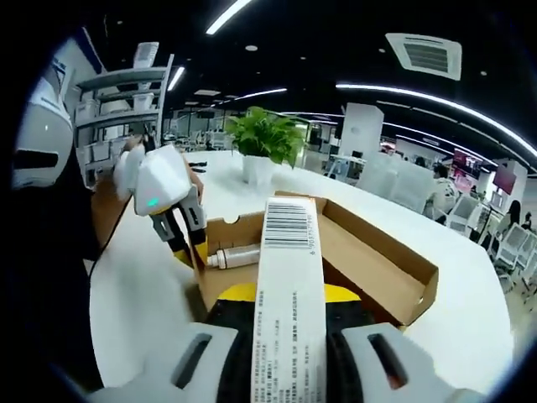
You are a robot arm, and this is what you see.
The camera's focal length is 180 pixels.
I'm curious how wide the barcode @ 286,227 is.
0.8 inches
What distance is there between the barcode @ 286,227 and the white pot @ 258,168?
26.7 inches
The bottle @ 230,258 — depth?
11.4 inches
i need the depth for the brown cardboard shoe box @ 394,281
8.1 inches
